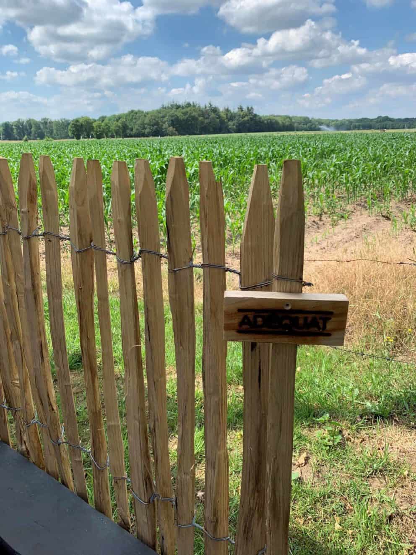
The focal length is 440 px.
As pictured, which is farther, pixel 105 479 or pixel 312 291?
pixel 312 291

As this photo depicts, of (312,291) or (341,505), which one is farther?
(312,291)

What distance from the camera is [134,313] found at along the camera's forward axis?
1707mm

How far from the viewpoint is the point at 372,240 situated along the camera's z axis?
23.8 feet

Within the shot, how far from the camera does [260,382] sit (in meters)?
1.44

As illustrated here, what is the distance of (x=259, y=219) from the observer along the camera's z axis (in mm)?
1292

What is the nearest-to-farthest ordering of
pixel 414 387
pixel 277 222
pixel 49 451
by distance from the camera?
1. pixel 277 222
2. pixel 49 451
3. pixel 414 387

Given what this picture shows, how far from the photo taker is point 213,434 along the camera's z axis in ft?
5.08

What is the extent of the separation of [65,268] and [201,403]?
3.83 metres

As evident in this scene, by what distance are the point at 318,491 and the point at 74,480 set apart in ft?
4.21

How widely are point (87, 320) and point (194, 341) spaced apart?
0.58 metres

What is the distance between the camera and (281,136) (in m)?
41.8

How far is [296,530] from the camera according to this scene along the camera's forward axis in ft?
7.00

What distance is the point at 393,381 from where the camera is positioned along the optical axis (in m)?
3.19

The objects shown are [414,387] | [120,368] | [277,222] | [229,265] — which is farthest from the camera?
[229,265]

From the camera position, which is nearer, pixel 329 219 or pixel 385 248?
pixel 385 248

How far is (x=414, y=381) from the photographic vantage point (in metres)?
3.16

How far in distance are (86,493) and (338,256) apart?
4597mm

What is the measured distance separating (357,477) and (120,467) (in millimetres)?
1341

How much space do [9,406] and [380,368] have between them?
264 centimetres

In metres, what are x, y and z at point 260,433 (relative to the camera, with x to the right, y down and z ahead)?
(0.18, 0.53, 1.50)

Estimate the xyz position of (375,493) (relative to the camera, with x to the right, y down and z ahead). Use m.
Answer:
(0.89, 1.15, 2.31)

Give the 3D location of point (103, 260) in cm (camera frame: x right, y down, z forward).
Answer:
(-42, -7, 177)
